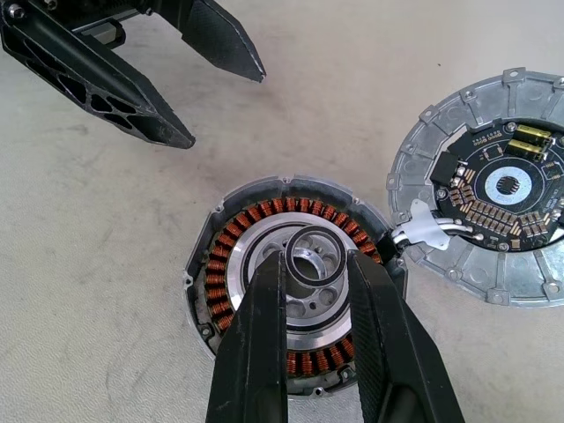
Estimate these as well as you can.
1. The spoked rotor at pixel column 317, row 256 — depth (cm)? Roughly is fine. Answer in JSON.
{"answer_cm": 12}
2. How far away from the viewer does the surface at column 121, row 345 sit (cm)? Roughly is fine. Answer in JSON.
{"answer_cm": 14}
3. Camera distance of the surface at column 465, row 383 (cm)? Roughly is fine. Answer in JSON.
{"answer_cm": 15}
